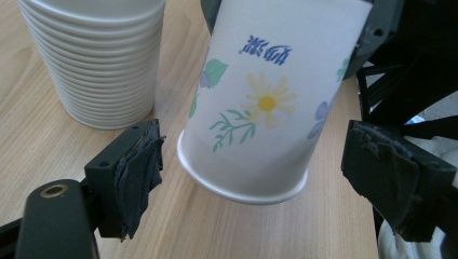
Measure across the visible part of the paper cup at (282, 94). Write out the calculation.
Actual size: about 5.0 cm
Edges: (204, 65), (327, 111)
Size in pixels = sqrt((327 - 204)^2 + (111 - 65)^2) = 131 px
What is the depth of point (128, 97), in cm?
16.3
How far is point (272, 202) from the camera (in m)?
0.098
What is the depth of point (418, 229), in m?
0.070
